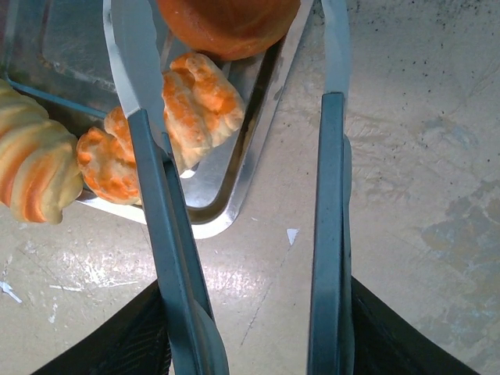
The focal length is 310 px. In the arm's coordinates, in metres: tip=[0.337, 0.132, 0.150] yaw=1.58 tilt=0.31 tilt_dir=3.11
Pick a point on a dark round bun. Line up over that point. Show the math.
Dark round bun: pixel (227, 23)
Going straight down, the gripper lands at: (253, 195)
Offset right in the picture ≈ -0.013 m
Offset up in the picture ≈ 0.109 m
Picture right, in the arm's axes = (cos(yaw), sin(yaw)) = (cos(1.58), sin(1.58)) = (-0.009, 1.000)
Picture up, in the arm's axes = (-sin(yaw), cos(yaw)) = (-1.000, -0.009)
Move = offset right · picture right + offset up · picture up = -0.013 · (-0.009, 1.000) + 0.109 · (-1.000, -0.009) = (-0.109, -0.014) m
Target = tip + move = (0.337, 0.132) + (-0.109, -0.014) = (0.228, 0.118) m
Distance to move = √((-0.109)² + (-0.014)²) = 0.110 m
Already lined up (within 0.02 m)? 0.110 ≥ 0.02, so no
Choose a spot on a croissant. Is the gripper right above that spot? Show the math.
Croissant: pixel (199, 102)
Going straight down, the gripper lands at: (253, 195)
Offset right in the picture ≈ -0.031 m
Offset up in the picture ≈ 0.066 m
Picture right, in the arm's axes = (cos(yaw), sin(yaw)) = (cos(1.58), sin(1.58)) = (-0.009, 1.000)
Picture up, in the arm's axes = (-sin(yaw), cos(yaw)) = (-1.000, -0.009)
Move = offset right · picture right + offset up · picture up = -0.031 · (-0.009, 1.000) + 0.066 · (-1.000, -0.009) = (-0.066, -0.032) m
Target = tip + move = (0.337, 0.132) + (-0.066, -0.032) = (0.271, 0.100) m
Distance to move = √((-0.066)² + (-0.032)²) = 0.073 m
Lined up (within 0.02 m)? 0.073 ≥ 0.02, so no
